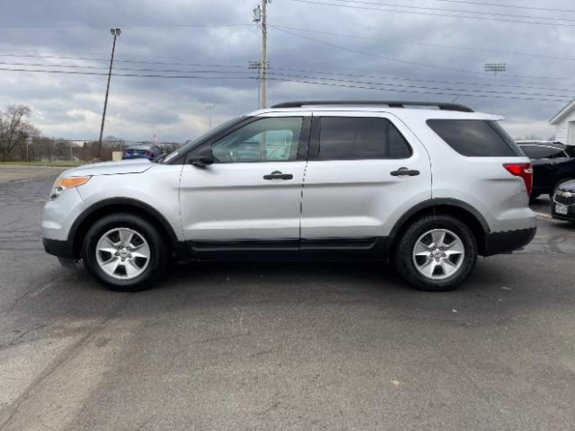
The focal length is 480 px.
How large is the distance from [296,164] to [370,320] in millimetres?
1650

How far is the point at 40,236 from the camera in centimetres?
767

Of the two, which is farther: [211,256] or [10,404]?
[211,256]

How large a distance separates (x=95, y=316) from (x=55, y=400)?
4.69 ft

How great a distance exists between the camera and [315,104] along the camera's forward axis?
5059mm

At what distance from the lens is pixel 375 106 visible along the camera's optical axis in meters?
5.07

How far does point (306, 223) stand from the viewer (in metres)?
4.76

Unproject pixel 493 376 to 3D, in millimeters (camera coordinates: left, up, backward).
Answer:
(-1378, -1076, -3217)

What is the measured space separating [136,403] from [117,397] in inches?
5.8

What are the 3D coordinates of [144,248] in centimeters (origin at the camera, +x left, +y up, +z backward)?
(144, -33, -482)

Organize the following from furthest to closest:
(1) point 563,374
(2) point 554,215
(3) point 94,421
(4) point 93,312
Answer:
(2) point 554,215 → (4) point 93,312 → (1) point 563,374 → (3) point 94,421

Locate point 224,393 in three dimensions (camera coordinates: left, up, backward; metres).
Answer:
(0.39, -1.10, -2.97)

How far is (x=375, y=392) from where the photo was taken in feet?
9.86

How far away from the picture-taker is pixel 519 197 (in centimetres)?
495

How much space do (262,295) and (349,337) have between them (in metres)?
1.24

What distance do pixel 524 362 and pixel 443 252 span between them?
1.64m

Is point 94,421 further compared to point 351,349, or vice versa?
point 351,349

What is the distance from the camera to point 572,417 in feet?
8.98

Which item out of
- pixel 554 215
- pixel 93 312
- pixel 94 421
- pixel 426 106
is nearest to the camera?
pixel 94 421

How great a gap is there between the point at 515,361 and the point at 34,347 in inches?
139

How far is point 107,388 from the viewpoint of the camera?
3.04 meters

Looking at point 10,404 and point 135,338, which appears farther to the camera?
point 135,338

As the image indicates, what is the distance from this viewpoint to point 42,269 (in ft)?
18.8
